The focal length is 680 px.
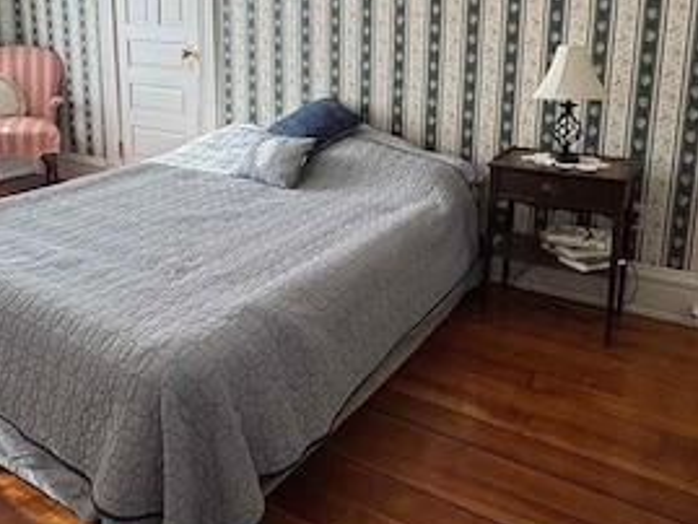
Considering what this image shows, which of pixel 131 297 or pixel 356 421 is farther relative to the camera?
pixel 356 421

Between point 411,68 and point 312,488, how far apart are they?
2.04m

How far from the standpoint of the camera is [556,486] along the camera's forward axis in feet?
6.76

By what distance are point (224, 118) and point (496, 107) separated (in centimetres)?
167

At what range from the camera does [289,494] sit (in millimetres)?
1983

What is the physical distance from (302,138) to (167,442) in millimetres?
1797

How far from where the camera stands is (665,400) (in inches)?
97.9

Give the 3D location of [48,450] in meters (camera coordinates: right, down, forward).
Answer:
(-0.78, 0.46, 1.77)

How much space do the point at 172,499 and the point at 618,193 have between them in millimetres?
1894

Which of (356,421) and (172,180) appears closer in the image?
(356,421)

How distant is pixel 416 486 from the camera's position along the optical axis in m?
2.03

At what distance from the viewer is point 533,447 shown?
2216 mm

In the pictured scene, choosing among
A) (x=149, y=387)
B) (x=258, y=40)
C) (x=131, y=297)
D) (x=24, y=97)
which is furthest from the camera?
(x=24, y=97)

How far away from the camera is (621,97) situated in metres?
2.89

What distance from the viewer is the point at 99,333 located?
1.66 metres

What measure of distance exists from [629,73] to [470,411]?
1.55 metres

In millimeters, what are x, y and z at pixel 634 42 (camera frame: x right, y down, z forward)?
(1157, -917, 2795)

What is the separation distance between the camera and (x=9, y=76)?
14.1 ft

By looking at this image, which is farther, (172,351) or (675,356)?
(675,356)

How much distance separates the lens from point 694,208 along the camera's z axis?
292cm

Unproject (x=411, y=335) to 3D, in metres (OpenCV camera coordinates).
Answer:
(0.21, 0.24, 2.56)

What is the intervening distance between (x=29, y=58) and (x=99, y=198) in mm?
2410

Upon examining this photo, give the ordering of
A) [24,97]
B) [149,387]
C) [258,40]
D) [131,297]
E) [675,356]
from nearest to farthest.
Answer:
[149,387] → [131,297] → [675,356] → [258,40] → [24,97]
